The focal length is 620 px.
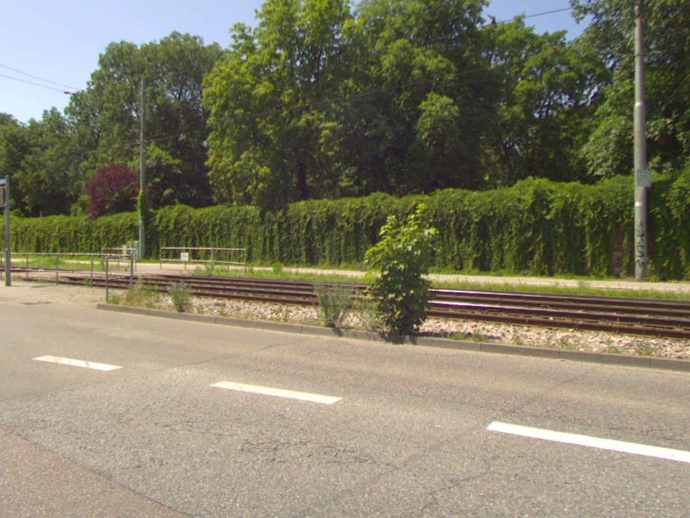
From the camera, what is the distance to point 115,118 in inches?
1678

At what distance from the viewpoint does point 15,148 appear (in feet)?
198

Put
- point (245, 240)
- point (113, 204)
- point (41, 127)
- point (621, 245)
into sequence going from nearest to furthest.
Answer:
point (621, 245) → point (245, 240) → point (113, 204) → point (41, 127)

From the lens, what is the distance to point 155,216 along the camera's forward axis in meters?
35.0

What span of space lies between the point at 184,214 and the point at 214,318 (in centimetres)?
2329

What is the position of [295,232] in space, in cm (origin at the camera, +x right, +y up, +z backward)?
(-232, 122, -2850)

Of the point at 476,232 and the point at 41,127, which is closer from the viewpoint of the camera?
the point at 476,232

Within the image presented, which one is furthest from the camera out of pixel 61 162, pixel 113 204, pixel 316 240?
pixel 61 162

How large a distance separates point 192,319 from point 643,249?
1452 centimetres

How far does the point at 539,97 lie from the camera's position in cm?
4188

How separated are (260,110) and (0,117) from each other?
52442 millimetres

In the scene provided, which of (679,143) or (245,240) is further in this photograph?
(245,240)

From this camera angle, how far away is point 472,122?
32.2 metres

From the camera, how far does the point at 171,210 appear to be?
1365 inches

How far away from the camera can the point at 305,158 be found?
103ft

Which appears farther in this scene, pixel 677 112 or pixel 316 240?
pixel 316 240

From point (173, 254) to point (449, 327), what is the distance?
25.8 metres

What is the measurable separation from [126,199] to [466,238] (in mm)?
25023

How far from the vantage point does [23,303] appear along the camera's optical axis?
589 inches

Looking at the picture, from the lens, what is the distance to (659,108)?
21.6 meters

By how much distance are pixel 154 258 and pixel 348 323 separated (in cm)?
2662

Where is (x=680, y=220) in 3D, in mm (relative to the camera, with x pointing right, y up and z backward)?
(9947, 1137, -19338)

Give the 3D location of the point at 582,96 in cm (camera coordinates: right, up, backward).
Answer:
(1638, 1105, -4425)
